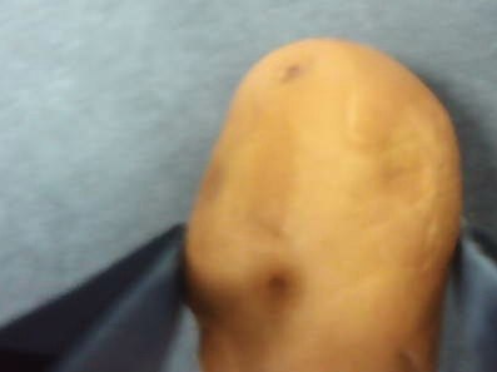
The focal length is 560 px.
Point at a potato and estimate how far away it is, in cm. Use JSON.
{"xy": [323, 229], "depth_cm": 9.9}
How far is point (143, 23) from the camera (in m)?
0.183
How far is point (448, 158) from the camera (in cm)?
11.4
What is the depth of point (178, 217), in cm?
16.3
